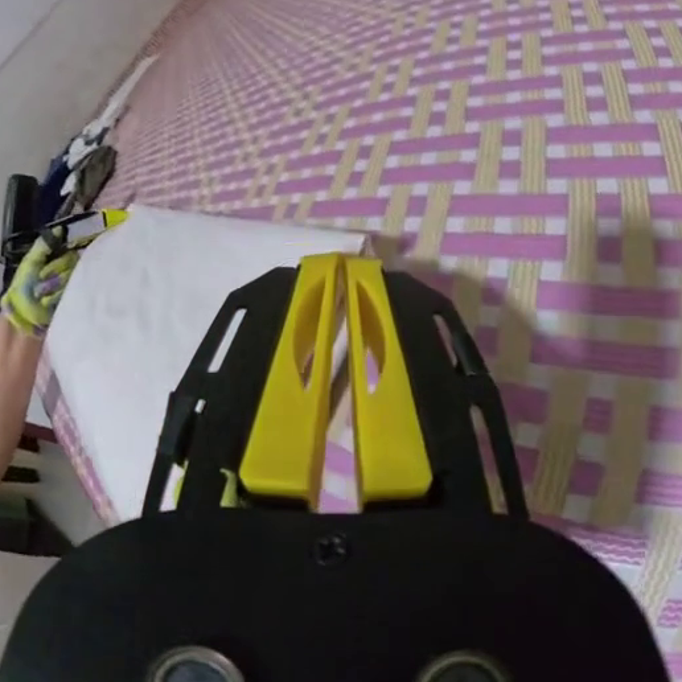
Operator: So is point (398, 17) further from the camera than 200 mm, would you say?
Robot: yep
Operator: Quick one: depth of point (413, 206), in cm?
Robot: Close to 24.3 cm.
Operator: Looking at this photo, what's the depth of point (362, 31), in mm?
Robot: Approximately 363 mm.
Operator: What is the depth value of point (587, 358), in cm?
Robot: Close to 16.0 cm.
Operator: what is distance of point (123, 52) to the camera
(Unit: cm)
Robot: It's about 125.5 cm away.
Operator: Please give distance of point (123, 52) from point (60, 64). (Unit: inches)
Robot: Just about 13.0 in.
